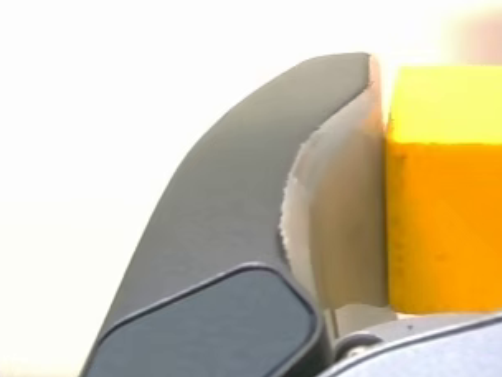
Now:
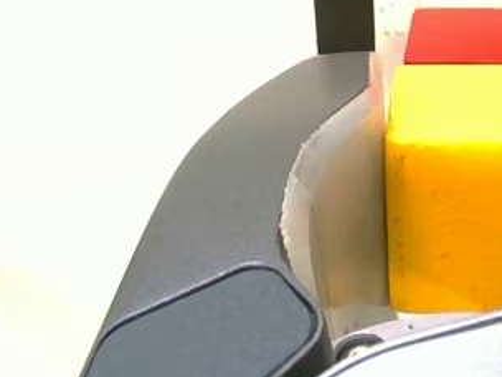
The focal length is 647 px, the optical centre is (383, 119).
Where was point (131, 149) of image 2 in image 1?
out of view
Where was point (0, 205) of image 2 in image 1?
out of view
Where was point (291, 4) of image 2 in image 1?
hidden
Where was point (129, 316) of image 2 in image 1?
on the gripper
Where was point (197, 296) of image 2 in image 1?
on the gripper
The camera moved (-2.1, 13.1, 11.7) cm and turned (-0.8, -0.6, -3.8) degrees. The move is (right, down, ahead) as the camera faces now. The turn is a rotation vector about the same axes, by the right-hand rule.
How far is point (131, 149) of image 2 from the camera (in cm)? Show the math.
In image 1: out of view, so can't triangulate
Depth by eye: about 22.7 cm
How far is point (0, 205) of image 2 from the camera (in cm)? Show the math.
In image 1: out of view, so can't triangulate
Depth by eye: about 24.6 cm
